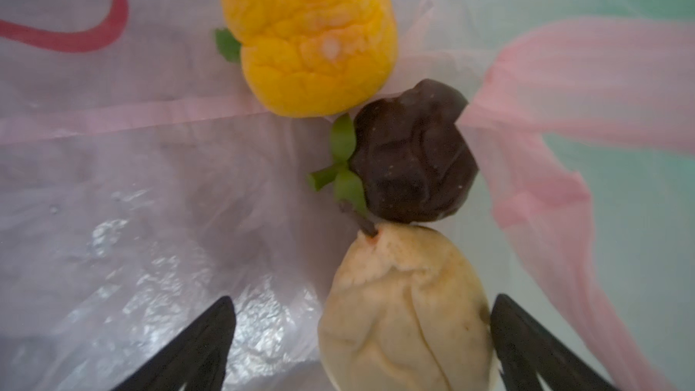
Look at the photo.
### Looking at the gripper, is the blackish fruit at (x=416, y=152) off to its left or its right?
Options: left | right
right

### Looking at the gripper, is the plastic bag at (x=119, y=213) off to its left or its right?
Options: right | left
left

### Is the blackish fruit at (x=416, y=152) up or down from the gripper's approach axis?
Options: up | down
up

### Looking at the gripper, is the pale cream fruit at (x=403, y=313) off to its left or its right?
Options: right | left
right

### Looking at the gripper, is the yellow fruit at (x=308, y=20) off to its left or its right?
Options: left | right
left

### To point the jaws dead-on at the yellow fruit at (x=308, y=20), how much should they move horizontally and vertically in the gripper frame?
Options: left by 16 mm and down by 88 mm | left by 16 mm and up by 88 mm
left by 16 mm and up by 88 mm

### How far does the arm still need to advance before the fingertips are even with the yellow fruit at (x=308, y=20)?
31 mm

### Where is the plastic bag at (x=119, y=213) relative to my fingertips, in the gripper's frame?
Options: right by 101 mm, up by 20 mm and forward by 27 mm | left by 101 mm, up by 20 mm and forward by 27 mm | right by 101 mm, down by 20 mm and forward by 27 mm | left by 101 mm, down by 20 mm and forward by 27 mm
left by 101 mm, up by 20 mm and forward by 27 mm

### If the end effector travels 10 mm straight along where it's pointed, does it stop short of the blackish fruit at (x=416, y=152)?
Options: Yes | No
Yes

